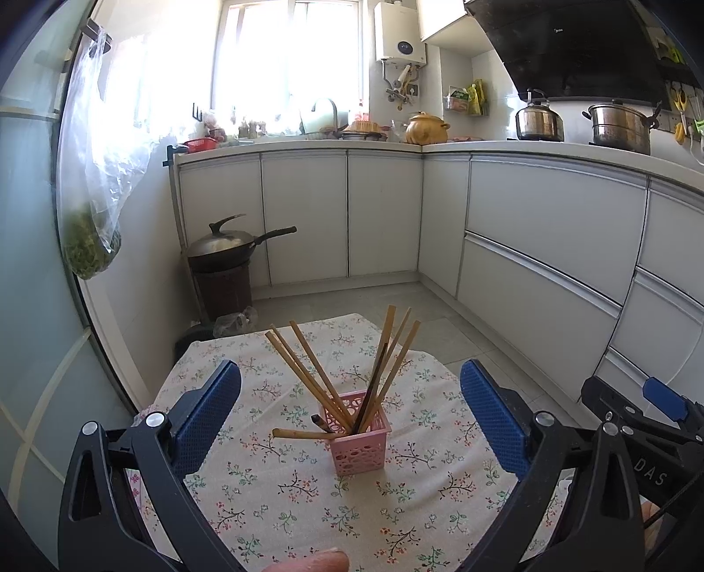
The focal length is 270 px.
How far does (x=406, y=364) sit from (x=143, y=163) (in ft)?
1.999

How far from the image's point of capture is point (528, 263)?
742 mm

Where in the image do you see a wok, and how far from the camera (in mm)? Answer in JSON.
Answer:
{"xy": [225, 247], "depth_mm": 920}

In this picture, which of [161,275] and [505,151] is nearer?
[505,151]

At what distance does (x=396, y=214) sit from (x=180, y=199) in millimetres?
1079

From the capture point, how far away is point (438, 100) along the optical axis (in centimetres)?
139.8

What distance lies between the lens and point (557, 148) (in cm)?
51.6

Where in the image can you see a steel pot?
(621, 128)

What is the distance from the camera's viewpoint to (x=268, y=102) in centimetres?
145.9

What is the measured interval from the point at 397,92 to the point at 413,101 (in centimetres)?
15.4

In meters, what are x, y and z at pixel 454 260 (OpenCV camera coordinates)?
(0.463, -0.125, 1.171)

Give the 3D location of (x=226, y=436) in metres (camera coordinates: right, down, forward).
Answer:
(-0.204, 0.241, 0.358)

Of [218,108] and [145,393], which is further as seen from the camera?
[218,108]

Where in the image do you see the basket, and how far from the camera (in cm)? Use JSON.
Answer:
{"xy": [360, 445], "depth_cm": 28.3}

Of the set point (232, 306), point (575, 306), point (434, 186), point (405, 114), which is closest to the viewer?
point (575, 306)

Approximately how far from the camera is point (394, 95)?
154.6 cm

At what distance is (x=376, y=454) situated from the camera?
30.3cm

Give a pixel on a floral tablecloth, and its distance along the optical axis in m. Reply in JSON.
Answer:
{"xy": [396, 506], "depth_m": 0.263}

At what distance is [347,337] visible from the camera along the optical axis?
619mm

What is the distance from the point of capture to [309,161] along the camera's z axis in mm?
1143

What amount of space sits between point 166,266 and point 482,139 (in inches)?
74.62
